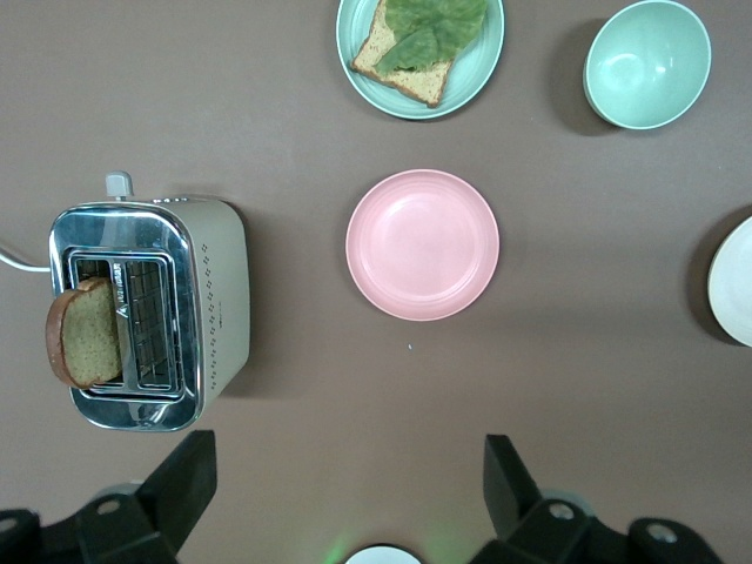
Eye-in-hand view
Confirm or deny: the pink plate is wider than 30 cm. No.
